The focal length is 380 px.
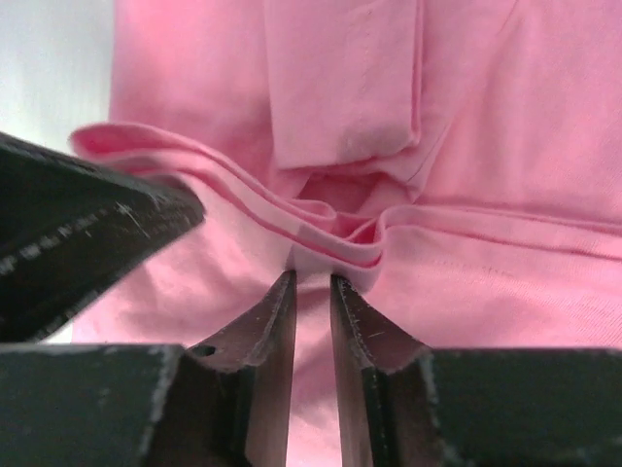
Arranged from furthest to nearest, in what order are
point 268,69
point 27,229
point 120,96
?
point 120,96 > point 268,69 > point 27,229

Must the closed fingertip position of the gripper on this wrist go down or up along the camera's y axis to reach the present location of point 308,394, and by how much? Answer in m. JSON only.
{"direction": "down", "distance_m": 0.056}

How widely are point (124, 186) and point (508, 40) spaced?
0.457ft

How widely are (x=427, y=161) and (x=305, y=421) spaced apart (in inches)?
4.96

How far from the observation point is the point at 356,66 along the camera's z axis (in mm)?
129

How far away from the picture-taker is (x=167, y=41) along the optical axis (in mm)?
160

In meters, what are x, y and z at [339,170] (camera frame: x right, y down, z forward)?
(0.010, -0.023, 0.139)

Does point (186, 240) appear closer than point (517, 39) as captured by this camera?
No

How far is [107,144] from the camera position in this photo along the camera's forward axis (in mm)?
160

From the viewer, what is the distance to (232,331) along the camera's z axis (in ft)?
0.287

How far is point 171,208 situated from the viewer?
149 millimetres

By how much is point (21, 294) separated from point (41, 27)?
14.5cm

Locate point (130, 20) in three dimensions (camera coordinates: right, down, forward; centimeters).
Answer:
(-7.9, -9.2, 16.3)

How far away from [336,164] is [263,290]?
0.065 metres

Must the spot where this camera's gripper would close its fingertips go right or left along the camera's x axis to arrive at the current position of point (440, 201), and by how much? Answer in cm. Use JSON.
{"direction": "right", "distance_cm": 4.8}

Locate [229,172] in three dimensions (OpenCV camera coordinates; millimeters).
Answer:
(-33, -24, 152)

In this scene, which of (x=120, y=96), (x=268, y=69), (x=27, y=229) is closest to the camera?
(x=27, y=229)

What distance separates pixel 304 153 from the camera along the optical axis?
136 mm

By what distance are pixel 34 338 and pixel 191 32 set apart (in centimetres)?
12.7

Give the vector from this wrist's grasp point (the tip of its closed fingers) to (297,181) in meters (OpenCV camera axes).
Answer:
(-0.005, -0.037, 0.000)

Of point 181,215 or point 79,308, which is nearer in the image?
point 79,308

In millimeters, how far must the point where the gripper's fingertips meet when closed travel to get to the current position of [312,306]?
17

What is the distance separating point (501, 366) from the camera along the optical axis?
0.033 metres

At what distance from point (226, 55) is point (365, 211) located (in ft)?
0.279

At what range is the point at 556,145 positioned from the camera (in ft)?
0.414

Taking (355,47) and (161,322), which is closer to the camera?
(355,47)

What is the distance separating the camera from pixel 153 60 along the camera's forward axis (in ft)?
0.537
